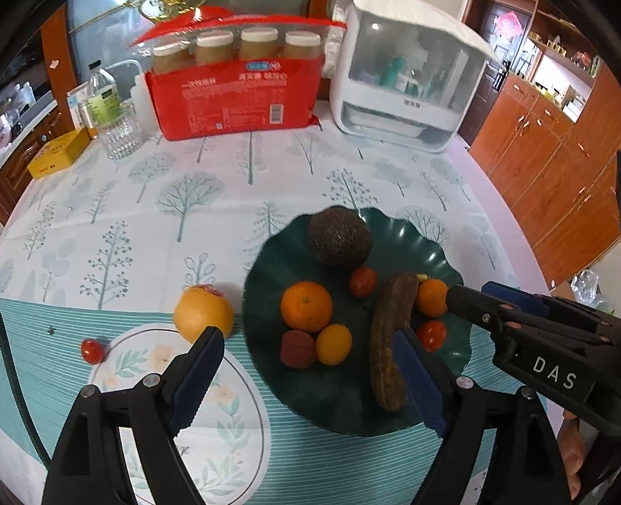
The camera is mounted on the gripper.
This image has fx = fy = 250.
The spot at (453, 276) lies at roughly 10.1 in from the camera.
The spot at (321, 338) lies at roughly 7.8 in from the camera.
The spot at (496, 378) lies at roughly 8.4 in from the camera.
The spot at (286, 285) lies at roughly 9.4 in from the camera.
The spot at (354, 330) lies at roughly 9.0 in from the camera.
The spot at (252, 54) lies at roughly 10.8 in from the camera.
